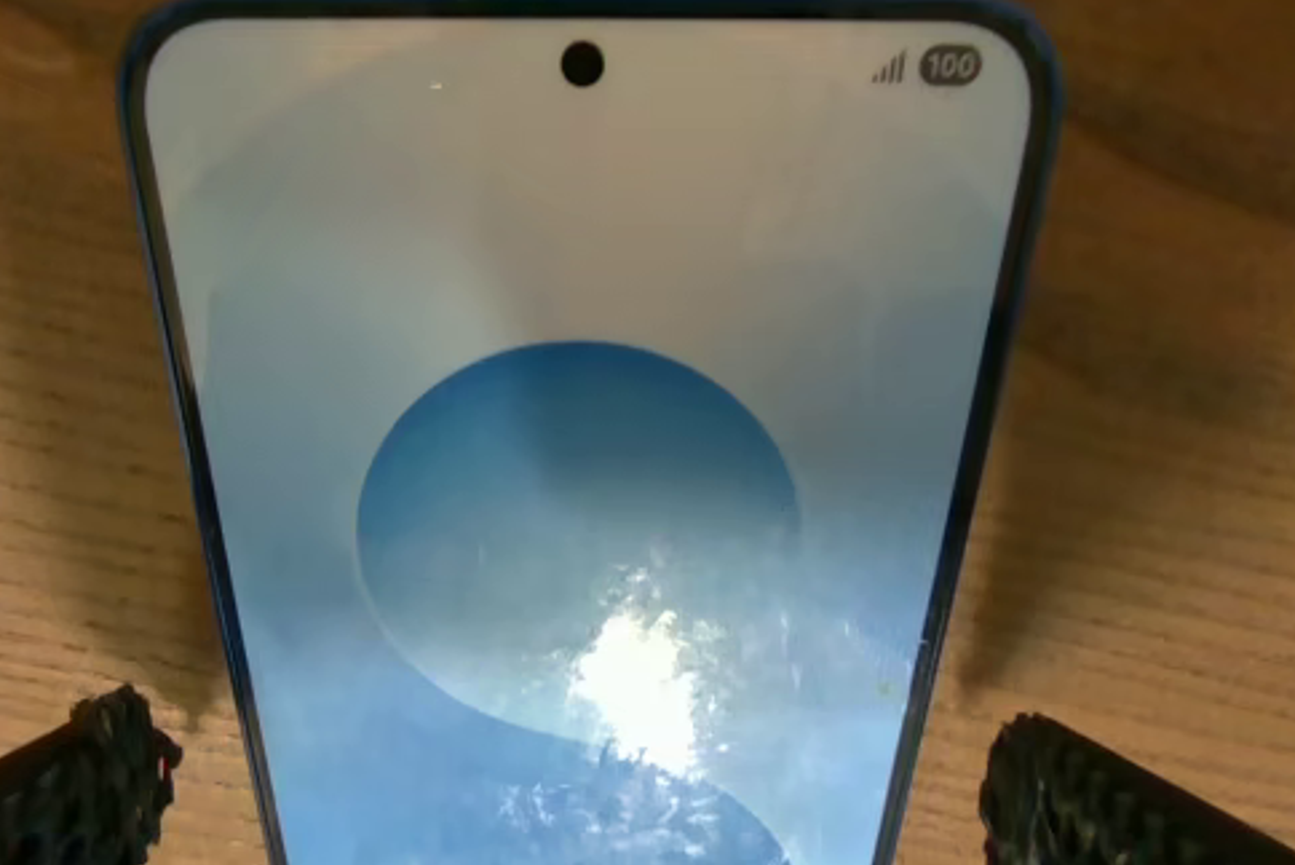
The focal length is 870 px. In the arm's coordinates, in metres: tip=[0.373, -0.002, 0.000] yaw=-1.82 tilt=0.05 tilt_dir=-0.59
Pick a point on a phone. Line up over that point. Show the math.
Phone: at (592, 239)
Where the gripper would land: (562, 751)
Gap right in the picture ≈ 0.002 m
Gap up in the picture ≈ 0.056 m
Picture right, in the arm's axes = (cos(yaw), sin(yaw)) = (cos(-1.82), sin(-1.82)) = (-0.247, -0.969)
Picture up, in the arm's axes = (-sin(yaw), cos(yaw)) = (0.969, -0.247)
Move = gap right · picture right + gap up · picture up = 0.002 · (-0.247, -0.969) + 0.056 · (0.969, -0.247) = (0.054, -0.016) m
Goal = tip + move = (0.373, -0.002) + (0.054, -0.016) = (0.427, -0.018) m
Distance to move = √(0.054² + (-0.016)²) = 0.056 m
Already lined up (within 0.02 m)? 0.056 ≥ 0.02, so no
